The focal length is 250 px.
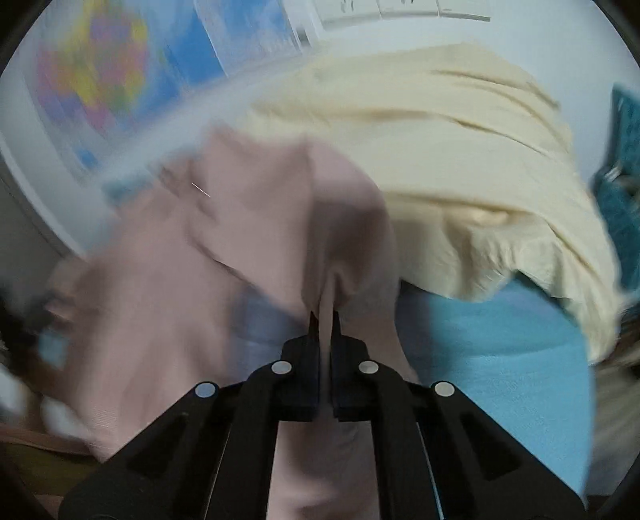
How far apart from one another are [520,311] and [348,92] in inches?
10.50

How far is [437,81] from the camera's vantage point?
0.199m

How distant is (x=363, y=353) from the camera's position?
90mm

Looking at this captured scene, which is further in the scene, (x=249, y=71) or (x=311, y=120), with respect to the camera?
(x=249, y=71)

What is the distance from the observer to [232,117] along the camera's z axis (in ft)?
1.204

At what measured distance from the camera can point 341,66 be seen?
258mm

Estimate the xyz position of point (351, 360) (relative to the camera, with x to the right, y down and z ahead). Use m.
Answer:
(0.012, 0.036, 0.086)

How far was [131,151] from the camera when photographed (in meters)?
0.442

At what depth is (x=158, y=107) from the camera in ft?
1.134

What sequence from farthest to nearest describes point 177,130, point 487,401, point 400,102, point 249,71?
point 177,130
point 249,71
point 400,102
point 487,401

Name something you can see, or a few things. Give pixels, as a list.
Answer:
- cream garment [460,160]

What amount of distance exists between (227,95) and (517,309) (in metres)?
0.483

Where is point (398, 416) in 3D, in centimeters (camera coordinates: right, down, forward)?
(2.2, 4.3, 5.7)

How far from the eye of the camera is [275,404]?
2.67 inches

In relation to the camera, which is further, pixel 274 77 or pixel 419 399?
pixel 274 77

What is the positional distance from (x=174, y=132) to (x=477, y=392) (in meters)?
0.609

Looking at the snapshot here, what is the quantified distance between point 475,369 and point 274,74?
1.429 ft

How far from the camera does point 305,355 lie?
0.293 feet
